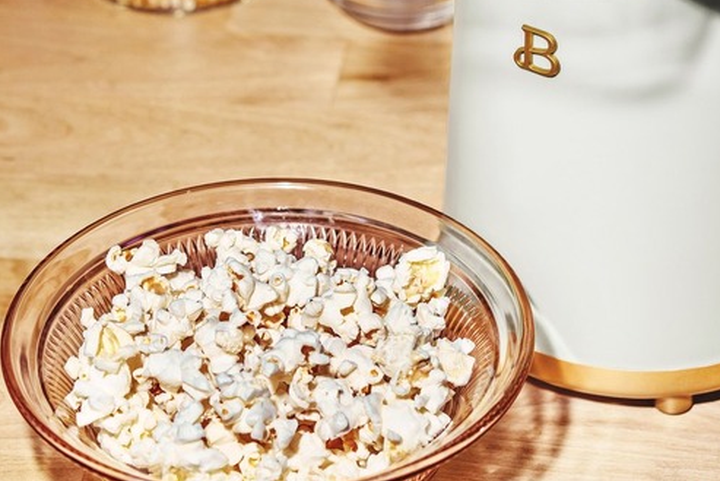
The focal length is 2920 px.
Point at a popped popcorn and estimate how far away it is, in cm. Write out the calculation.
Position in the image: (266, 363)
Endpoints: (67, 372), (470, 354)
Size in pixels = √((470 − 67)² + (372 − 354)²) = 403 px
Real size ≈ 12.1 cm
Depth = focal length × real size ÷ size in pixels = 2920 × 12.1 ÷ 403 = 87.7 cm
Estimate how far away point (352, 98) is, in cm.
108.8
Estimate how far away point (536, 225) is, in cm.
91.3
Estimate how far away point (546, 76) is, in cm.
88.7
